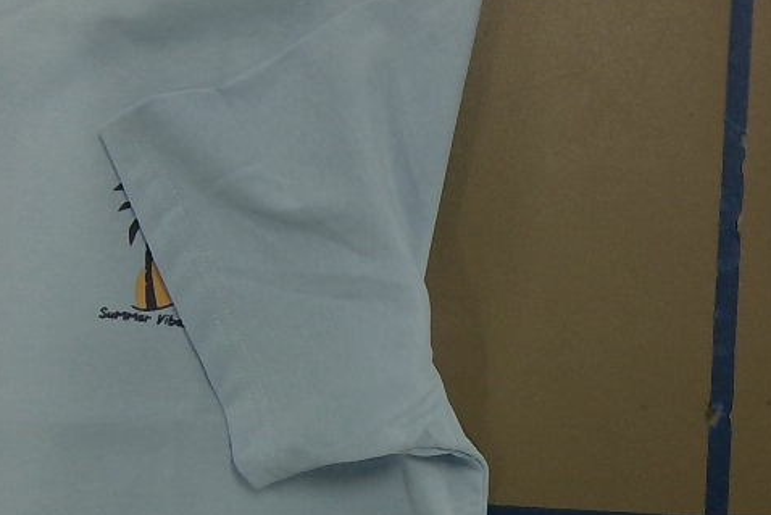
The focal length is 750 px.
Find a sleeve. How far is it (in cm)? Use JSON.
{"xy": [283, 188], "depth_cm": 33.9}
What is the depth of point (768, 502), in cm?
32.9
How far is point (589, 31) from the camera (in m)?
0.34
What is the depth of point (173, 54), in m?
0.34
